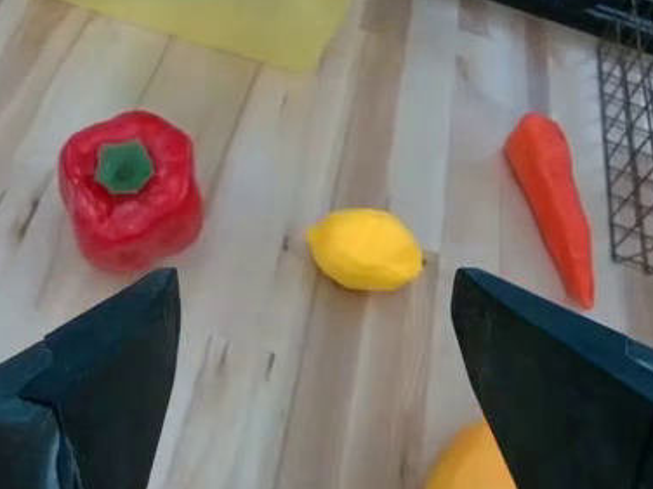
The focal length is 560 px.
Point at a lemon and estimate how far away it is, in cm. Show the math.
Location: (365, 250)
Opposite edges: (310, 250), (421, 250)
Apparent size = 421 − 310 = 111 px
True size ≈ 6.6 cm
Depth = focal length × true size / apparent size = 560 × 6.6 / 111 = 33.3 cm
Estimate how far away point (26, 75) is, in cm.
39.0
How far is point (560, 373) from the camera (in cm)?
7.4
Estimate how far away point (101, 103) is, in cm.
39.0
